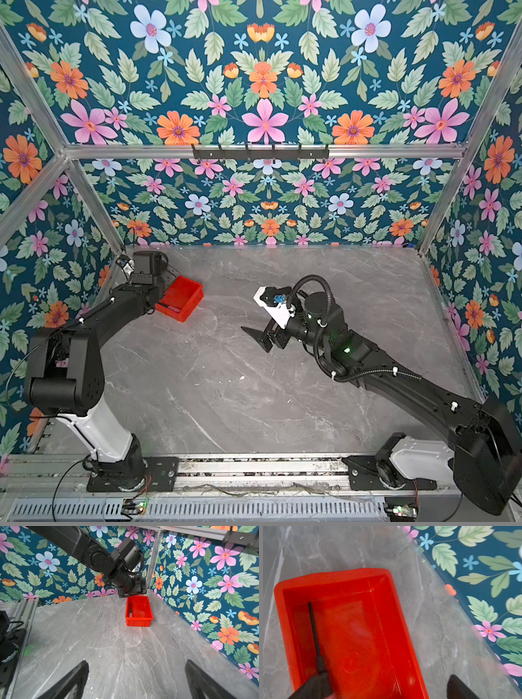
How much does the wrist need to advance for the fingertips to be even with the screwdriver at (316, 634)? 8.5 cm
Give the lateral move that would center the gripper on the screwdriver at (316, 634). left 9.0 cm
